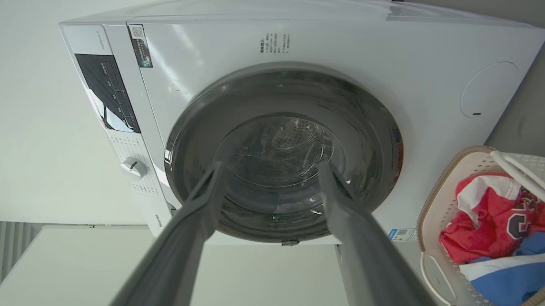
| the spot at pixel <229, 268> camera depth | 53.3 in |
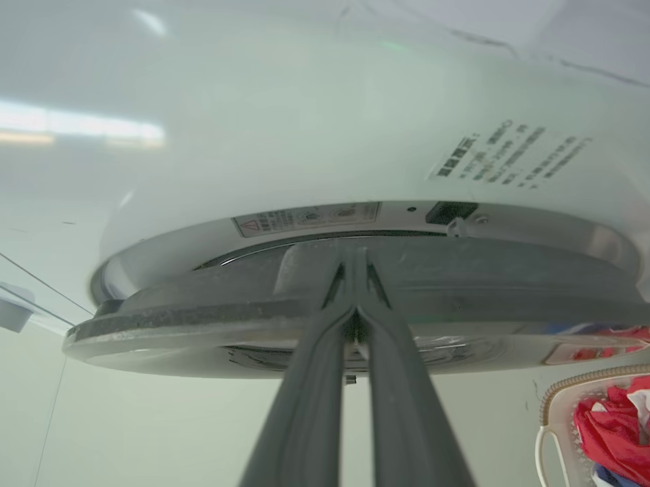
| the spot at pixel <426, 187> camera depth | 5.5 in |
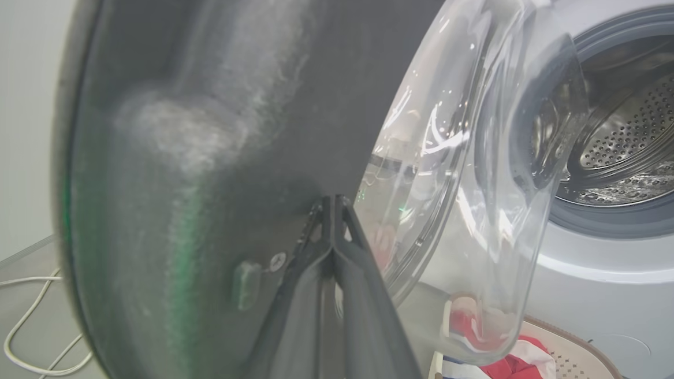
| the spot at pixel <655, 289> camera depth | 17.0 in |
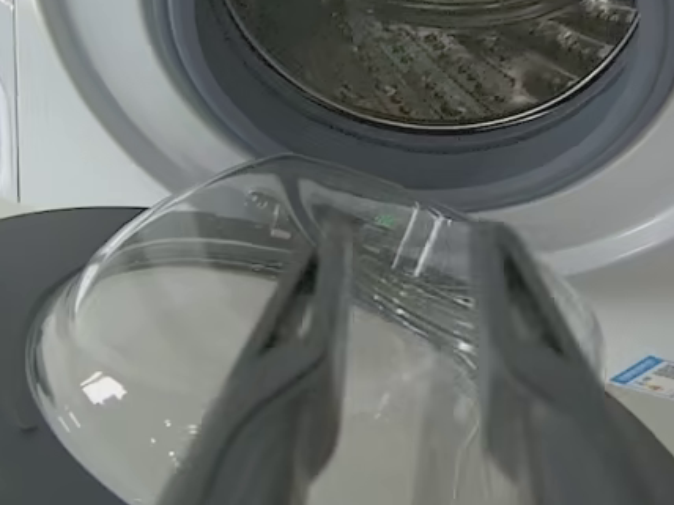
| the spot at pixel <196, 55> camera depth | 20.9 in |
